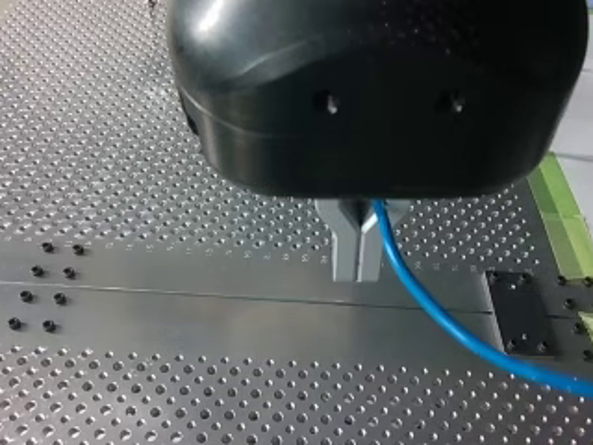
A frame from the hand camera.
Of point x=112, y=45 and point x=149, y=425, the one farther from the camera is point x=112, y=45.
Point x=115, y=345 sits 502 millimeters from the camera.
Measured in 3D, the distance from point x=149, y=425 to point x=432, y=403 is 238 millimeters.
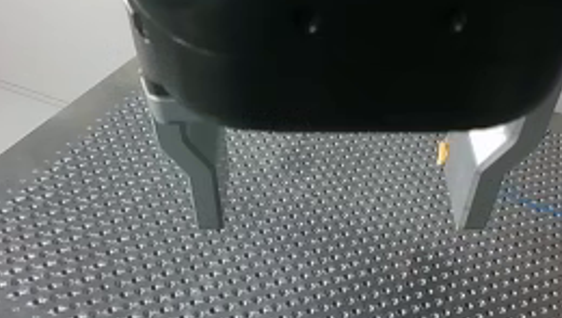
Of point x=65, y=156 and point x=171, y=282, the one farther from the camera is point x=65, y=156.
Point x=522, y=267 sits 695 millimeters from the camera.
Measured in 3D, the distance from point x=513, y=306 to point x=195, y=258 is 319 millimeters.
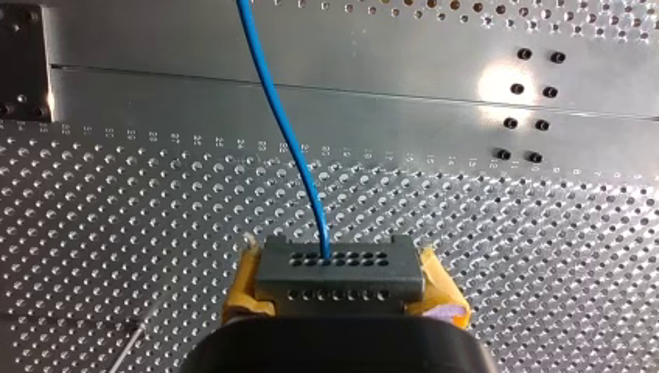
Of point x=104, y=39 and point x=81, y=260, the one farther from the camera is point x=81, y=260.
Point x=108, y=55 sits 411 millimeters from the camera.
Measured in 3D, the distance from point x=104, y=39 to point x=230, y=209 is 184 millimeters.
